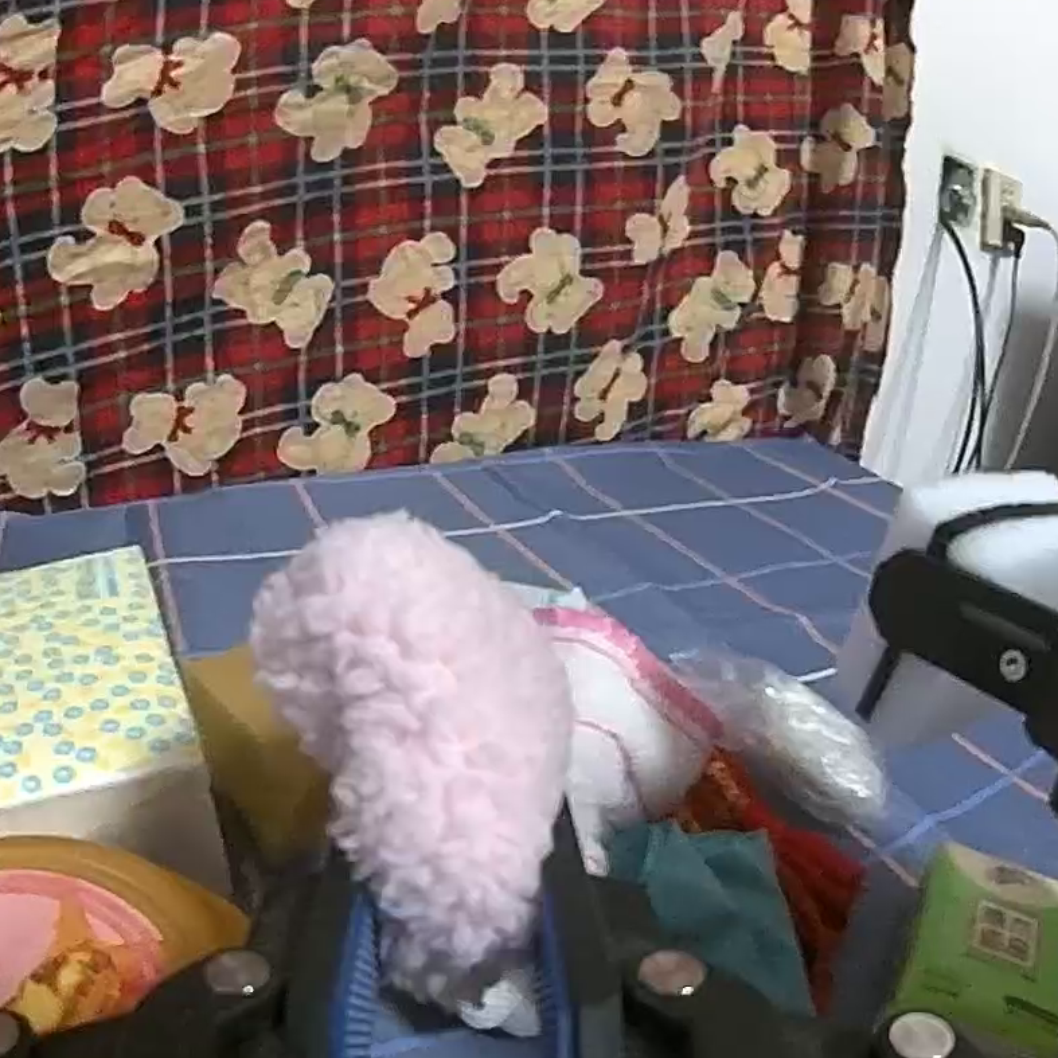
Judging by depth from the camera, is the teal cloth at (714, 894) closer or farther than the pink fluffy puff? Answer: Farther
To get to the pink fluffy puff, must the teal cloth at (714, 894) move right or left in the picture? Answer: Left
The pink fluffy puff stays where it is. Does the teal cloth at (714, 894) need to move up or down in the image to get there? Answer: Up
